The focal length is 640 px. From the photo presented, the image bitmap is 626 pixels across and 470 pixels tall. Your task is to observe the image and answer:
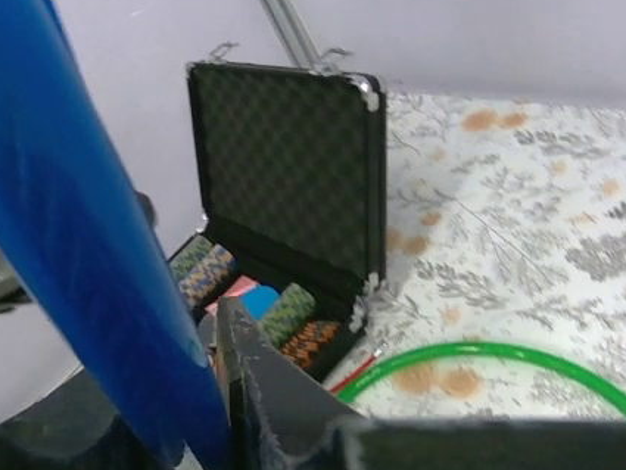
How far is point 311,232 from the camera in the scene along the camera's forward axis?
68.0cm

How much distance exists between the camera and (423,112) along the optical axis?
0.868 m

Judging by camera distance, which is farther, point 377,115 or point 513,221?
point 513,221

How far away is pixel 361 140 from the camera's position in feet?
1.903

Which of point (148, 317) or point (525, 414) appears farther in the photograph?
point (525, 414)

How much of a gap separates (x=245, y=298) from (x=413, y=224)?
0.202 metres

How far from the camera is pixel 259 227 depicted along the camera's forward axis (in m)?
0.755

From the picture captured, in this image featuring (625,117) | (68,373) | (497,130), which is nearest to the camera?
(625,117)

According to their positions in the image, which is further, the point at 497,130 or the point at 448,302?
the point at 497,130

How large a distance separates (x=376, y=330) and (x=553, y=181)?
0.235 m

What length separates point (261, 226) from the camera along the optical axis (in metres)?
0.751

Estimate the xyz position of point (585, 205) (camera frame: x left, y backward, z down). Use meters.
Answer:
(-0.252, -0.656, -0.028)

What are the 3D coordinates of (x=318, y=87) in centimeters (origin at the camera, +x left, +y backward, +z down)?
(-0.3, -60.0, -13.7)

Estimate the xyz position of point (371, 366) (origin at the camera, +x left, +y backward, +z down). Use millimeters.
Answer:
(-52, -615, 122)

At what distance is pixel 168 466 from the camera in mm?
83

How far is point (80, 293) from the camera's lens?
0.195 feet

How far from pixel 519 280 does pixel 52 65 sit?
2.001 feet

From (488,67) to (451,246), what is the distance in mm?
258

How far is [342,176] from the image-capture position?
24.37 inches

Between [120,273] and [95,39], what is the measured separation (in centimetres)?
80.4

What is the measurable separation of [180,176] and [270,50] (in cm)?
23.9

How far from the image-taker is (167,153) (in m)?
0.893

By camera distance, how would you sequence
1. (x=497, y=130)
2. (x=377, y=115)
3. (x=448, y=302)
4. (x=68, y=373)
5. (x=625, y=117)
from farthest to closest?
(x=68, y=373) → (x=497, y=130) → (x=625, y=117) → (x=448, y=302) → (x=377, y=115)
